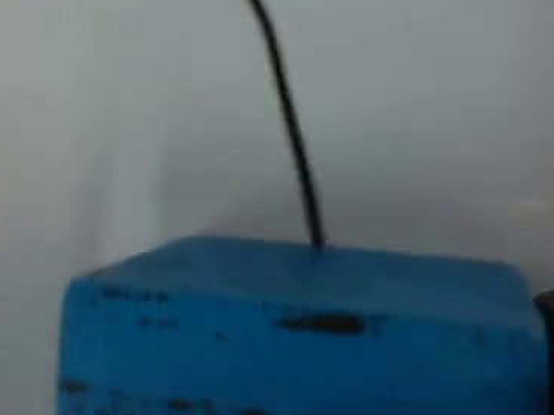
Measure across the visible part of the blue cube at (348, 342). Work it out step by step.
Physical size ≈ 5.6 cm
Endpoints: (60, 342), (547, 342)
Size in pixels = 547 − 60 = 487 px
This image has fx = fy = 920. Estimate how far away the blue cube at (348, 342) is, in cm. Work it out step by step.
Depth = focal length × physical size ÷ size in pixels = 920 × 5.6 ÷ 487 = 10.6 cm
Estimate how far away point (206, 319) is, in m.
0.109
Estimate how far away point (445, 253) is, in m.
0.151
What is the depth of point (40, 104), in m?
0.171
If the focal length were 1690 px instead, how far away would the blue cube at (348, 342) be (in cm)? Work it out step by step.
Depth = focal length × physical size ÷ size in pixels = 1690 × 5.6 ÷ 487 = 19.4 cm
